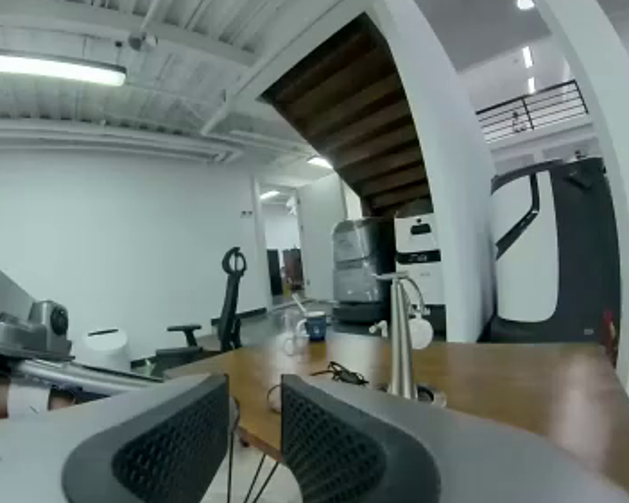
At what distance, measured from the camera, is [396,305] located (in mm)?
433

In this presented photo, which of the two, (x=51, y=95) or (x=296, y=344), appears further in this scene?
(x=51, y=95)

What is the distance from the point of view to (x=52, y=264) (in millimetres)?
1875

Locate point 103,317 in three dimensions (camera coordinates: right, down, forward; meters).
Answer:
(-2.112, 0.721, 2.193)

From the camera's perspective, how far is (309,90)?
232.9 centimetres

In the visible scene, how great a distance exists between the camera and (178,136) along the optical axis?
2579 millimetres

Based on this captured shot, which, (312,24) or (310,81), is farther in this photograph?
(310,81)

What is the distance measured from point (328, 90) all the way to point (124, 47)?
69.87 inches

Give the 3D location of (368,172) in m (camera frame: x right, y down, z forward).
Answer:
(0.625, -0.882, 3.028)

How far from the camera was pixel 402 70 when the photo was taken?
145.3 cm

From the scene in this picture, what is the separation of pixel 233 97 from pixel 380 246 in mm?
1957

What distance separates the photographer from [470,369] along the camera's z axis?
0.564 m

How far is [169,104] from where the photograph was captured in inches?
89.54

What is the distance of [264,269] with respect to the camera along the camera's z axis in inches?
150.97

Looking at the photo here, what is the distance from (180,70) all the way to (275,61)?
867 mm

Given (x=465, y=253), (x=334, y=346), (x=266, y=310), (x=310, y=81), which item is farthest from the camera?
(x=266, y=310)

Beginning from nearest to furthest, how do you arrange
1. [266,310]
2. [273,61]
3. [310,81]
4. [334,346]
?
[334,346] < [273,61] < [310,81] < [266,310]

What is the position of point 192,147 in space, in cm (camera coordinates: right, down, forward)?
(-136.8, -120.5, 274.8)

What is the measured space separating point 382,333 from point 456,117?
1842mm

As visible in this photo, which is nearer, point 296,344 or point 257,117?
point 296,344

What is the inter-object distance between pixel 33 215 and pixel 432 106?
11.526 ft

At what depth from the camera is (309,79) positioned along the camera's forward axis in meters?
2.174

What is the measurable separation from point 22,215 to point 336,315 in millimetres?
3360
